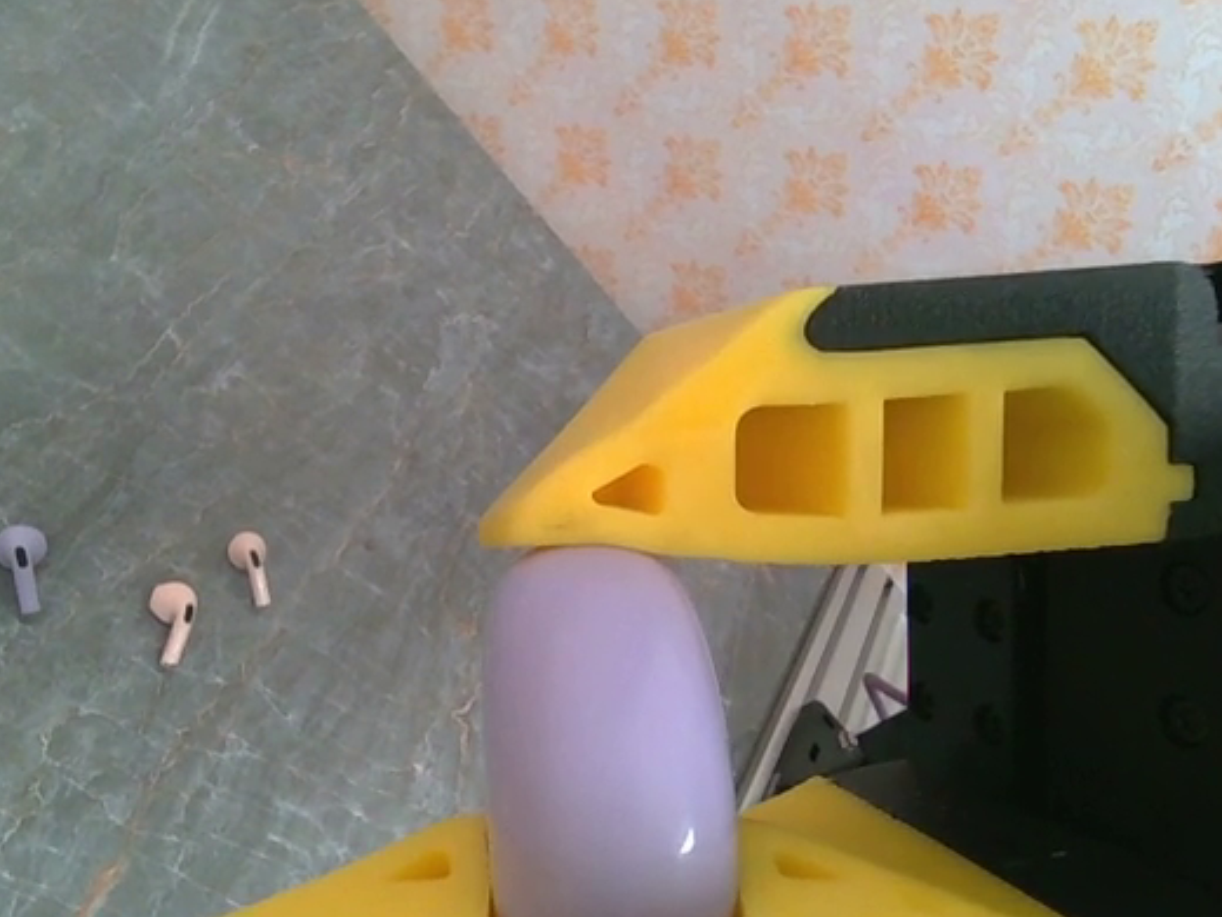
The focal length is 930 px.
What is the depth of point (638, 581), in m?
0.08
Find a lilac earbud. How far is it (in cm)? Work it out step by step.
Location: (17, 546)
Opposite edges: (19, 525), (19, 612)
Size in pixels = 612 - 525 = 87 px
Actual size: about 3.1 cm
Depth = focal length * actual size / size in pixels = 930 * 3.1 / 87 = 33.1 cm
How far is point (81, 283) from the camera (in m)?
0.41
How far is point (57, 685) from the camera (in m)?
0.32
